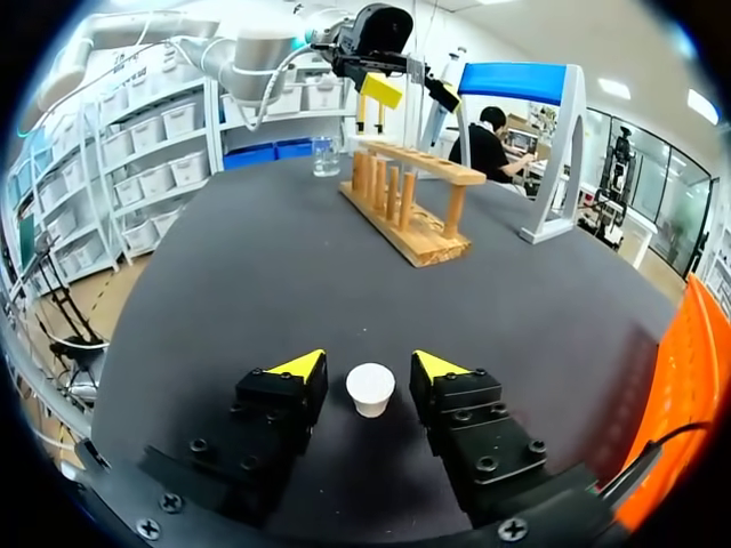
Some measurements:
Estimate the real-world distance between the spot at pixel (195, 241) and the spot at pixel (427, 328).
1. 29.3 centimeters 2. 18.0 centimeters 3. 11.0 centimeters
1
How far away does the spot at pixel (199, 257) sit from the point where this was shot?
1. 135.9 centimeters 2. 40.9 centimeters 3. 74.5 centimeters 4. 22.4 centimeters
4
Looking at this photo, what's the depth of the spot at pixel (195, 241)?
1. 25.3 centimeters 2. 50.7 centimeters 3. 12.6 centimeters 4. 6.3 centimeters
1
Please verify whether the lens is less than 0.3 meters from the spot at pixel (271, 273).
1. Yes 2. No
1
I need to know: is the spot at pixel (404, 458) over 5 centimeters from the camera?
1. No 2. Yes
2
